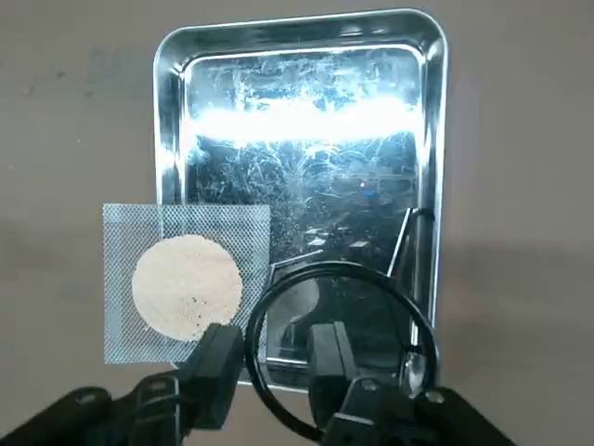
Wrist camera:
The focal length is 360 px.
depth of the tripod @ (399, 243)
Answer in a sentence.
The range from the camera to the tripod @ (399, 243) is 0.258 metres.
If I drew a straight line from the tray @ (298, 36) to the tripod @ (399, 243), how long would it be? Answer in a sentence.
The real-world distance between the tray @ (298, 36) and the tripod @ (399, 243) is approximately 0.162 metres.
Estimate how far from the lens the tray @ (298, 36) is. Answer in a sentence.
The tray @ (298, 36) has a depth from the camera of 0.249 metres.
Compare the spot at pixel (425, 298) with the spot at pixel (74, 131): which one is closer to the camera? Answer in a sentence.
Of the two, the spot at pixel (425, 298) and the spot at pixel (74, 131), the one nearest the camera is the spot at pixel (425, 298).
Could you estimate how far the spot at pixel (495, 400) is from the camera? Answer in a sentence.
The spot at pixel (495, 400) lies at roughly 0.257 metres from the camera.
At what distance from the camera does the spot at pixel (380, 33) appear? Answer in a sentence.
From the lens, the spot at pixel (380, 33) is about 0.240 metres away.
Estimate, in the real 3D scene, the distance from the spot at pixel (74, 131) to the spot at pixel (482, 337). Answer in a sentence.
From the spot at pixel (74, 131) to the spot at pixel (482, 337) it is 0.364 metres.
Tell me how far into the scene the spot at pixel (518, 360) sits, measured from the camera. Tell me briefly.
The spot at pixel (518, 360) sits 0.250 metres from the camera.
